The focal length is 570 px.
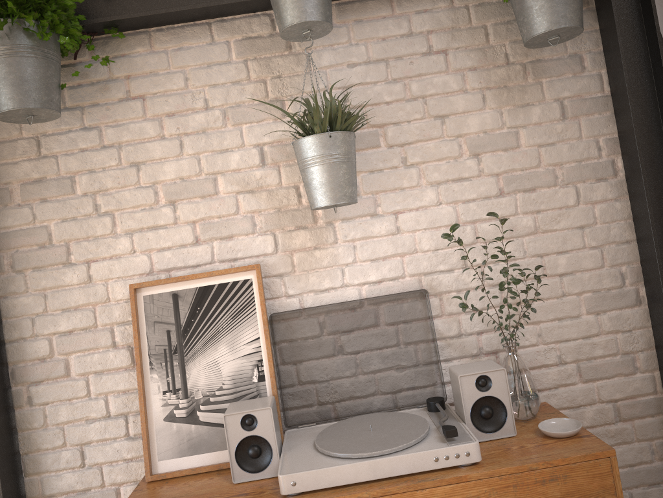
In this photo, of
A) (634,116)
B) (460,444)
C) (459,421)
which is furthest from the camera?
(634,116)

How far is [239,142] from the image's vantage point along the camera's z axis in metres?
1.86

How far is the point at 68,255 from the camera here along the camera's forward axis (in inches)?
72.2

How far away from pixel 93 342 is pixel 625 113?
1846mm

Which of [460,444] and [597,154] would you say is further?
[597,154]

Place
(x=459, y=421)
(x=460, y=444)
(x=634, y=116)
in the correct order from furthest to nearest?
1. (x=634, y=116)
2. (x=459, y=421)
3. (x=460, y=444)

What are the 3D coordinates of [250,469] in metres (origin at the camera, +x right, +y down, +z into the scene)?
(-0.22, 0.67, 1.57)

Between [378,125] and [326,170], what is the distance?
0.36 metres

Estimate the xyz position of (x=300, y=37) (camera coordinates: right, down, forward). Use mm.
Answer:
(-95, -567, 1739)

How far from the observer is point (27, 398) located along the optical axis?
1817 mm

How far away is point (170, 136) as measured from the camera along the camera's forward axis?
186cm

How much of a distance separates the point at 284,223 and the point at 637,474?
140 cm

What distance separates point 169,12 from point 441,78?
887 millimetres

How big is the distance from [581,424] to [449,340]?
46cm

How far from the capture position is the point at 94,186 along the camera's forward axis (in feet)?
6.05

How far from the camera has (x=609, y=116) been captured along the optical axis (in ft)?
6.21

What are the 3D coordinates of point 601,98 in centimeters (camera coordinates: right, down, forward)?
(89, -41, 190)

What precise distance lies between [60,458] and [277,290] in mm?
862

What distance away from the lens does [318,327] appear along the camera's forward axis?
183 cm

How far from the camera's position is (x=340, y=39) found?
1.88 meters

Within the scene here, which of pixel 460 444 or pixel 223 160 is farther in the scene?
pixel 223 160

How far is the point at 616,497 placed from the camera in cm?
139

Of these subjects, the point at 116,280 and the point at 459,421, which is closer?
the point at 459,421
